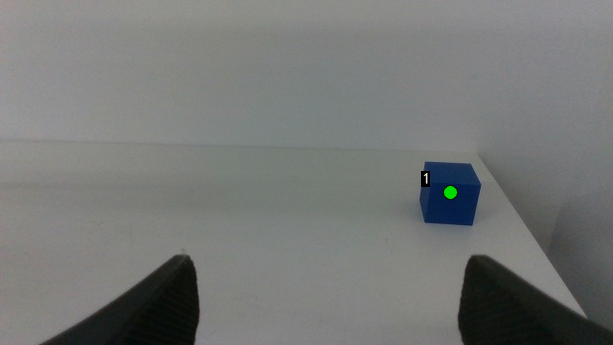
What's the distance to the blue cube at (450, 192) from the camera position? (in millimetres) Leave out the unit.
455
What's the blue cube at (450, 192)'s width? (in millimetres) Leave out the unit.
60
